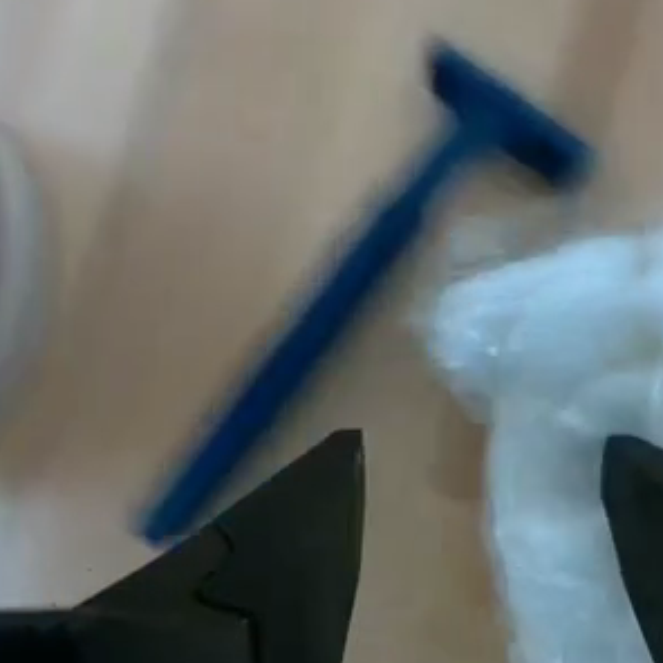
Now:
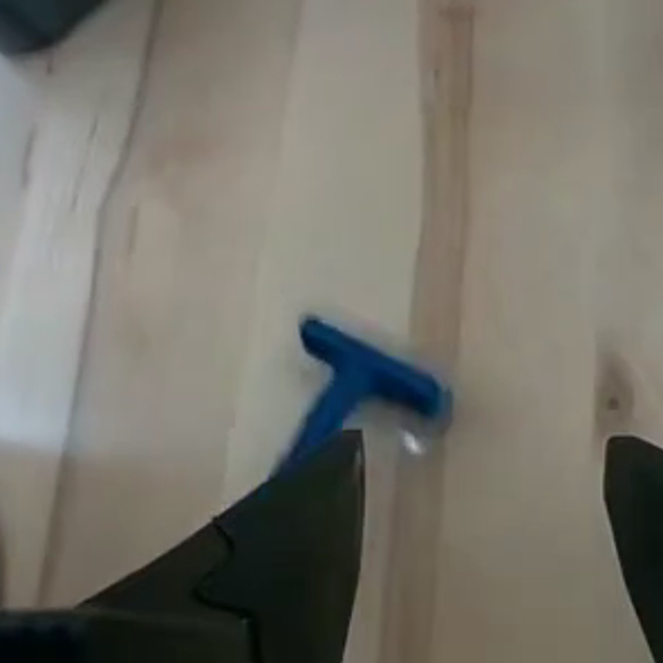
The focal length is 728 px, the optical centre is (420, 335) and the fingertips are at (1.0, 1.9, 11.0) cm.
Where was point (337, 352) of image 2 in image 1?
[464, 98]
